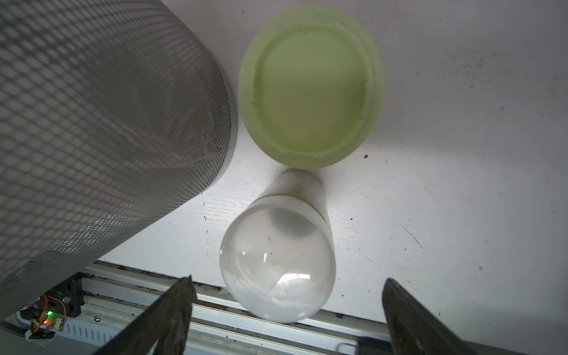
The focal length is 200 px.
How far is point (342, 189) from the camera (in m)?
0.224
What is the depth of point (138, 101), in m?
0.108
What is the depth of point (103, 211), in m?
0.107
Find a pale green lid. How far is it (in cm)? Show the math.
Location: (310, 86)
Edges: (238, 87), (383, 87)
Apparent size = 383 - 238 = 145 px
True size ≈ 7.9 cm
Distance = focal length · true size / apparent size = 200 · 7.9 / 145 = 10.9 cm
